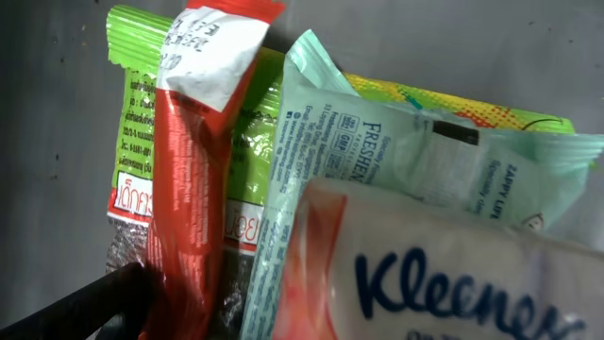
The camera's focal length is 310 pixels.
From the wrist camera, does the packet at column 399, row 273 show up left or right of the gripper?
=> Right
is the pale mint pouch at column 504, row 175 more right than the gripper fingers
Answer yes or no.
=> Yes
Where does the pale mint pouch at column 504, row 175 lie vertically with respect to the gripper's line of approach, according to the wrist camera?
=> 0.040 m up
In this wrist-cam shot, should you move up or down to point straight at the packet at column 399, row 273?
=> Up
